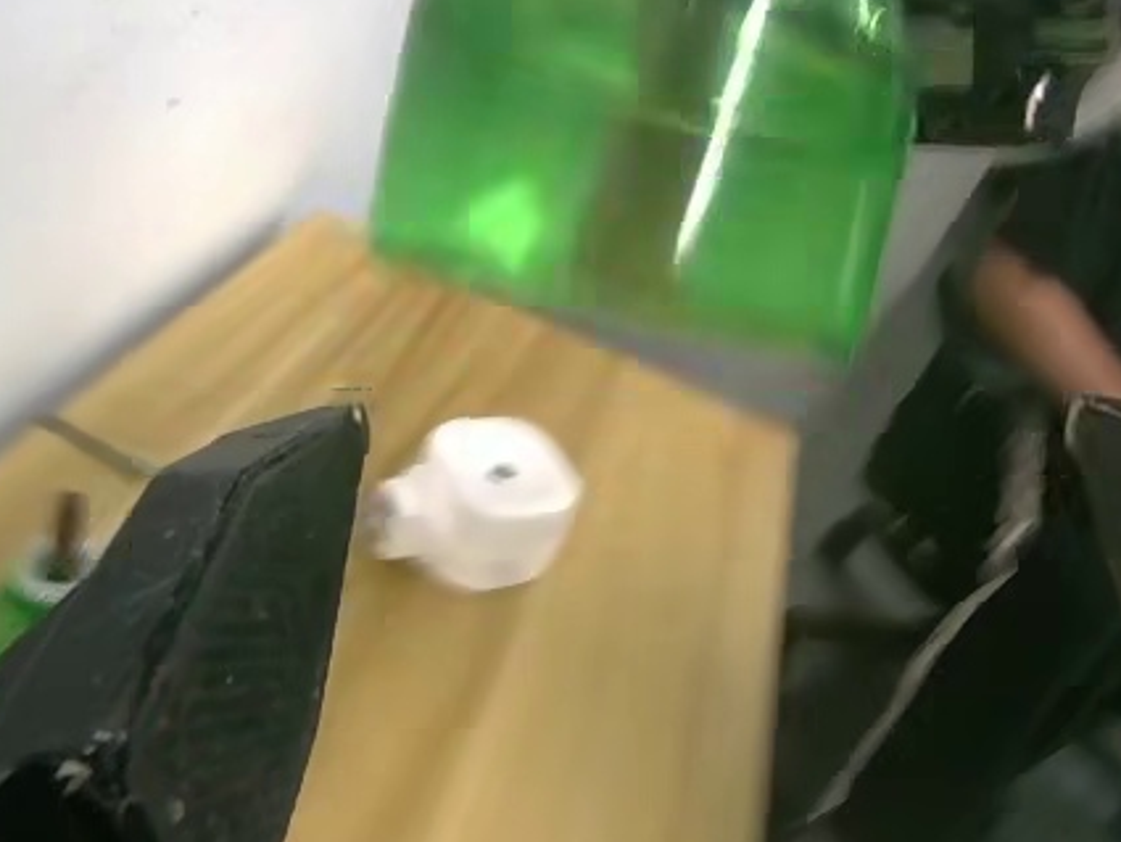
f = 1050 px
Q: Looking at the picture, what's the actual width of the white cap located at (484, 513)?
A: My estimate is 6.5 cm.
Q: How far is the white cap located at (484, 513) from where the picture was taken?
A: It's roughly 37.1 cm from the lens.
